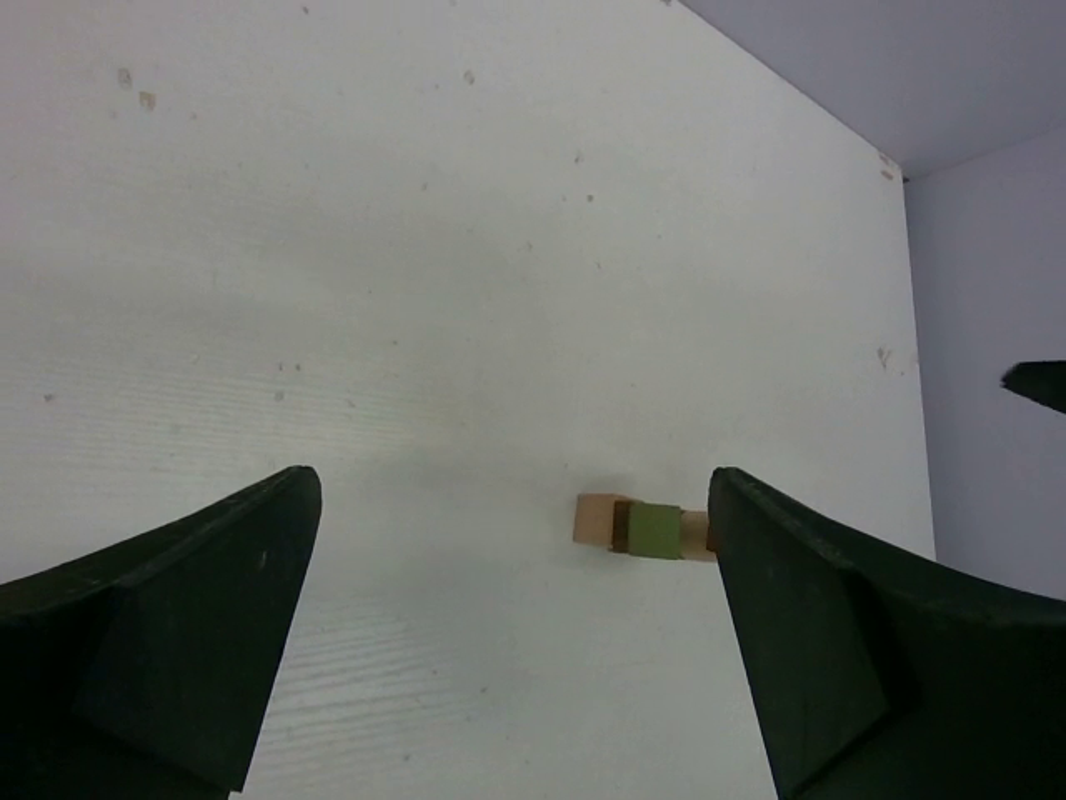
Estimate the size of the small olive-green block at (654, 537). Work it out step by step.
Physical size ≈ 2.9 cm
Opposite edges: (654, 505), (654, 557)
Size in pixels = 557 - 505 = 52 px
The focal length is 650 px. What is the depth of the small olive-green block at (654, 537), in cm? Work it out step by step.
Depth = focal length · physical size / size in pixels = 650 · 2.9 / 52 = 36.2 cm
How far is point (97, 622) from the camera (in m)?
0.07
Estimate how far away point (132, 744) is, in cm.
8.2
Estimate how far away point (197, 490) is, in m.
0.27
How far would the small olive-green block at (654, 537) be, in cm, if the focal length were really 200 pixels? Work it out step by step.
Depth = focal length · physical size / size in pixels = 200 · 2.9 / 52 = 11.2 cm
